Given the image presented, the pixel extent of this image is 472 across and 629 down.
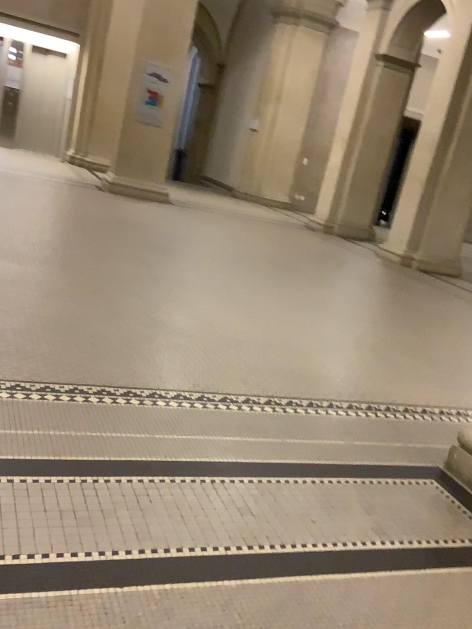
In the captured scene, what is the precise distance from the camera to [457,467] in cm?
301

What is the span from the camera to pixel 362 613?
6.39 feet

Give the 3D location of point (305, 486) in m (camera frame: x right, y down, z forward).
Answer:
(0.28, 0.69, 2.68)

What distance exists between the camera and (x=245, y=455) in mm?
2830

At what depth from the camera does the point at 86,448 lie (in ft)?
8.44

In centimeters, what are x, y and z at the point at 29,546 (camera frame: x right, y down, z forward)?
(-59, 66, 191)

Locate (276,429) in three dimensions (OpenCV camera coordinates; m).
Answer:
(0.19, 0.54, 3.16)

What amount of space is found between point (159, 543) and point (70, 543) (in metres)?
0.27

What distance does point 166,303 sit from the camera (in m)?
4.84

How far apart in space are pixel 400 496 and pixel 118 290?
2765 mm

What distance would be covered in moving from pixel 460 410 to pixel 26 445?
2555mm

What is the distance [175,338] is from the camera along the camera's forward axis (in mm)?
4158

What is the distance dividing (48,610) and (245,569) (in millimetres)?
612

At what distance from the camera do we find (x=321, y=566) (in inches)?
84.7

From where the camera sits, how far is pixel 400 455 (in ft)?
10.5

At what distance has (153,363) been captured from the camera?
3659 millimetres
